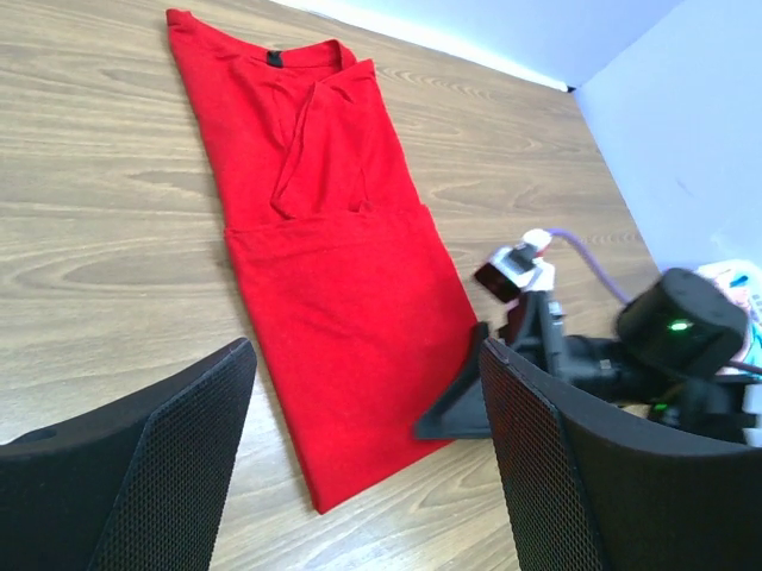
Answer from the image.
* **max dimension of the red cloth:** 392mm
